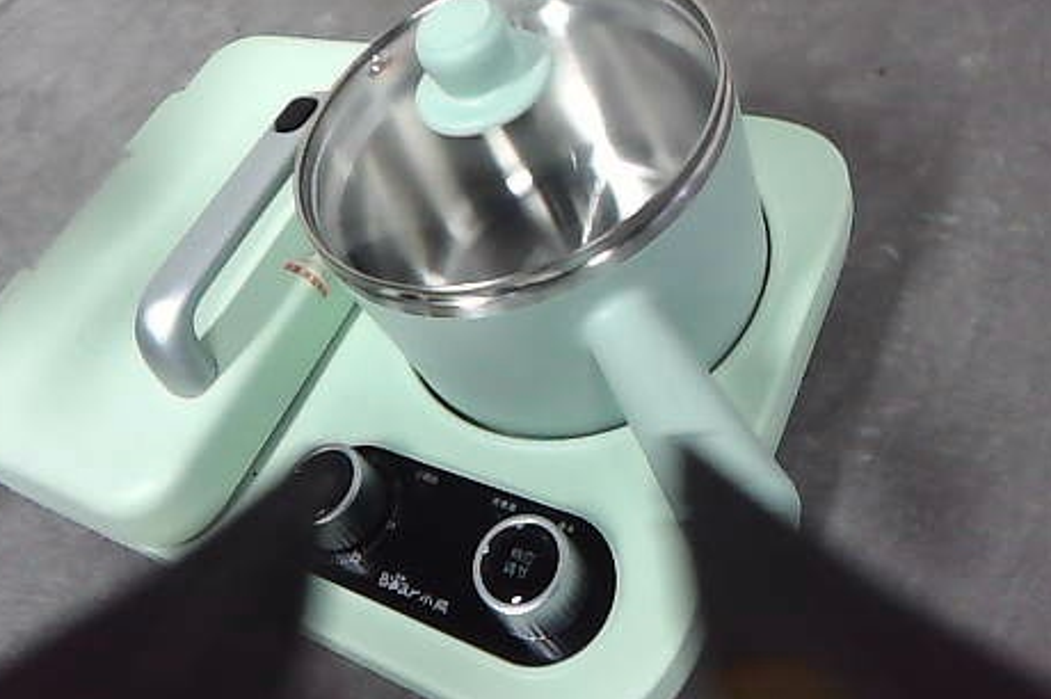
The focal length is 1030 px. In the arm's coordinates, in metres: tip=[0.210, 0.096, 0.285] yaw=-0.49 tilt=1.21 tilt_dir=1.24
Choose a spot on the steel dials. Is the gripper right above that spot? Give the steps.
Steel dials: pixel (526, 565)
Going straight down, the gripper lands: below the image
Error right in the image ≈ -0.065 m
Error up in the image ≈ 0.094 m
Image right, in the arm's axes = (cos(yaw), sin(yaw)) = (cos(-0.49), sin(-0.49)) = (0.882, -0.471)
Image up, in the arm's axes = (-sin(yaw), cos(yaw)) = (0.471, 0.882)
Move = error right × image right + error up × image up = -0.065 × (0.882, -0.471) + 0.094 × (0.471, 0.882) = (-0.013, 0.114) m
New position = tip + move = (0.210, 0.096) + (-0.013, 0.114) = (0.197, 0.210) m
Distance to move = √((-0.013)² + 0.114²) = 0.115 m
Lined up (within 0.02 m)? 0.115 ≥ 0.02, so no
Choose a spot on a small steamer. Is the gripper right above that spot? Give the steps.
Small steamer: pixel (535, 266)
Going straight down, the gripper lands: below the image
Error right in the image ≈ -0.033 m
Error up in the image ≈ 0.148 m
Image right, in the arm's axes = (cos(yaw), sin(yaw)) = (cos(-0.49), sin(-0.49)) = (0.882, -0.471)
Image up, in the arm's axes = (-sin(yaw), cos(yaw)) = (0.471, 0.882)
Move = error right × image right + error up × image up = -0.033 × (0.882, -0.471) + 0.148 × (0.471, 0.882) = (0.041, 0.146) m
New position = tip + move = (0.210, 0.096) + (0.041, 0.146) = (0.251, 0.242) m
Distance to move = √(0.041² + 0.146²) = 0.152 m
Lined up (within 0.02 m)? 0.152 ≥ 0.02, so no
